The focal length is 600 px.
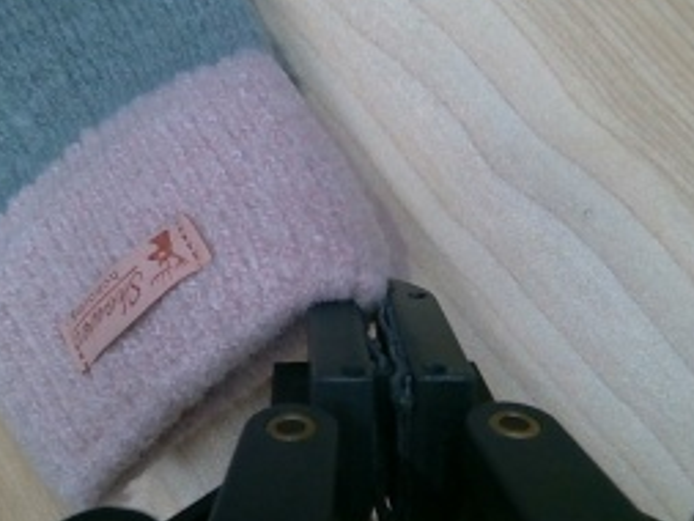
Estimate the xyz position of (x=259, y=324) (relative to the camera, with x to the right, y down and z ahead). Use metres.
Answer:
(-0.015, 0.011, 0.099)

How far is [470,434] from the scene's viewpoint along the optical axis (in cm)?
6.9

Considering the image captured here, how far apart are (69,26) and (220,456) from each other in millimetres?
111

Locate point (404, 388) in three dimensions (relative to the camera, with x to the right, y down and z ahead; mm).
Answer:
(8, 17, 80)

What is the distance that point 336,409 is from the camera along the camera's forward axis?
7.5 cm

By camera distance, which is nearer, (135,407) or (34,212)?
(135,407)

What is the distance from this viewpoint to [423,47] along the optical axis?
6.09 inches

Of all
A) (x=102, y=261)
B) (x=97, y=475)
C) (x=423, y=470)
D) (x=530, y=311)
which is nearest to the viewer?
(x=423, y=470)

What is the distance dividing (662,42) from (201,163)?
119 mm

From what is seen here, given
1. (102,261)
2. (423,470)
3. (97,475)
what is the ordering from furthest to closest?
(102,261)
(97,475)
(423,470)

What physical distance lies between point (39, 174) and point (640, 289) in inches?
5.67

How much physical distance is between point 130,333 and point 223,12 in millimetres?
83

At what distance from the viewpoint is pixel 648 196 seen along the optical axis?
0.148 metres

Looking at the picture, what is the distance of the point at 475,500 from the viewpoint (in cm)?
6.8

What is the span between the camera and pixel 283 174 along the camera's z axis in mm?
123

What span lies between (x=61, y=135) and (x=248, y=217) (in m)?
0.056

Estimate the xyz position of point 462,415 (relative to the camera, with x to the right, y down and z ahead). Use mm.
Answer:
(14, 20, 75)

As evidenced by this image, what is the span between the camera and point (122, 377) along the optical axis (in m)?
0.113

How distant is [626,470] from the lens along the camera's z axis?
0.136 m

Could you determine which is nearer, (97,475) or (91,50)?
(97,475)

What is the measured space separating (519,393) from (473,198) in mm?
47

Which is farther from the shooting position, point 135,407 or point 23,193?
point 23,193

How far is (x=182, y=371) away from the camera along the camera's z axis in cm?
11.1
